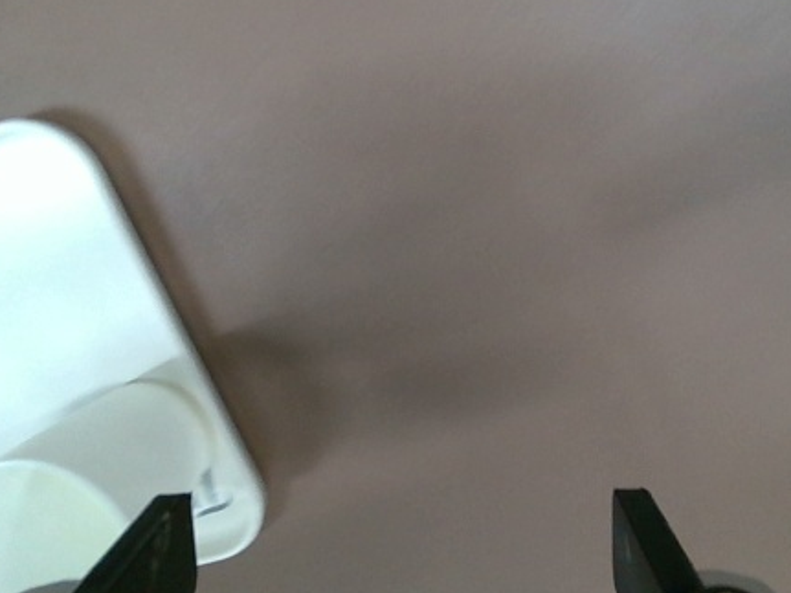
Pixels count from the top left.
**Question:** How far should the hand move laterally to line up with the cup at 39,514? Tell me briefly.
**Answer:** 5.4 in left, approximately.

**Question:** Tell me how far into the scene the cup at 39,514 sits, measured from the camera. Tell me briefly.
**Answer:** 10.0 in or so.

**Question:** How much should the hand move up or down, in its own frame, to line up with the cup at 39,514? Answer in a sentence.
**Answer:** Go 1.9 in down.

